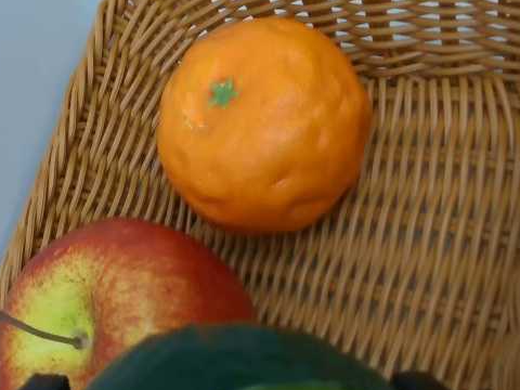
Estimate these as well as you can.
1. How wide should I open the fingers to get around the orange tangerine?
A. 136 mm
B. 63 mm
B
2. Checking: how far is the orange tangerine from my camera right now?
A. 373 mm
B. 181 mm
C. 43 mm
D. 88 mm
B
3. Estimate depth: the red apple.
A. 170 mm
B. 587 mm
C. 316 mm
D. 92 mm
A
